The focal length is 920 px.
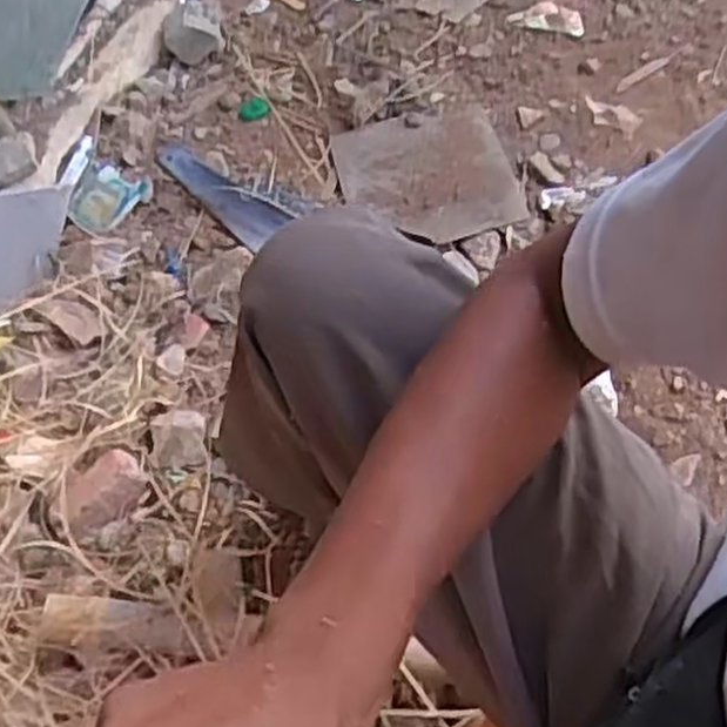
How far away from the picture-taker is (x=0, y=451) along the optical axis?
3.043 feet

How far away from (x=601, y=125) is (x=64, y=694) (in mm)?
919

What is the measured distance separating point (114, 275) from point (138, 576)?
37.4 cm

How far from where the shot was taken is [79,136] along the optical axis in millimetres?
1202

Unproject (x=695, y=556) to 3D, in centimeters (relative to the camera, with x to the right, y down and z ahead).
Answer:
(19.4, 11.2, 54.0)

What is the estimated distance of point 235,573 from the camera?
0.866 meters

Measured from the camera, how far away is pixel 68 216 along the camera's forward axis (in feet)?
3.633

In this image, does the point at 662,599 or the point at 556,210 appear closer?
the point at 662,599

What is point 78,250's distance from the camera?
3.598 feet

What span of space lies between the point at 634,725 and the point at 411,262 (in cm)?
26.3

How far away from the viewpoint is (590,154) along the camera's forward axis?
3.896 ft

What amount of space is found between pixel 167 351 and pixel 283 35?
54.6 centimetres

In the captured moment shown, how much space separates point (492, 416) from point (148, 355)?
675 mm

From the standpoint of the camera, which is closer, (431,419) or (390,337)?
(431,419)

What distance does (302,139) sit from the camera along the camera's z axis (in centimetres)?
123.1

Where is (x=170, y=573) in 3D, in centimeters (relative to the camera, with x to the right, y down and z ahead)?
(-17.8, 19.3, 87.9)

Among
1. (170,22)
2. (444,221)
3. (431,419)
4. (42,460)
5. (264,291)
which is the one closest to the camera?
(431,419)

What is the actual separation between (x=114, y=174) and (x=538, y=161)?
540 mm

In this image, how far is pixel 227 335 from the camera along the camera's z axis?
3.435 feet

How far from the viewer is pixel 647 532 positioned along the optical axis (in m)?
0.521

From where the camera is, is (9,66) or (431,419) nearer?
(431,419)

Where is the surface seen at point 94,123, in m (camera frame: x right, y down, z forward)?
(-0.352, -0.314, 1.202)

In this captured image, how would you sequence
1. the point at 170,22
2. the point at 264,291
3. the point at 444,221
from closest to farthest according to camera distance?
the point at 264,291 → the point at 444,221 → the point at 170,22
